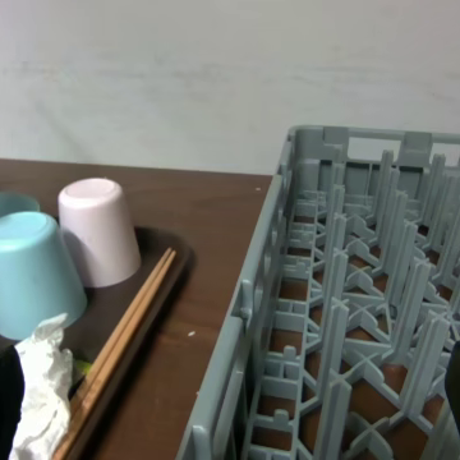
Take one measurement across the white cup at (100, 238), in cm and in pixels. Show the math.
Physical size ≈ 9.8 cm
Edges: (83, 181), (113, 282)
Apparent size = √((113 - 83)² + (282 - 181)²) = 105 px
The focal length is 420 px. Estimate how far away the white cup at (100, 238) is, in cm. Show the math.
Distance = focal length × physical size / apparent size = 420 × 9.8 / 105 = 39.2 cm
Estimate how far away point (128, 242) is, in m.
0.390
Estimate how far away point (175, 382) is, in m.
0.296
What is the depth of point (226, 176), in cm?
61.5
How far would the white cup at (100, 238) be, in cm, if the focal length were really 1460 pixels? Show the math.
Distance = focal length × physical size / apparent size = 1460 × 9.8 / 105 = 136.3 cm
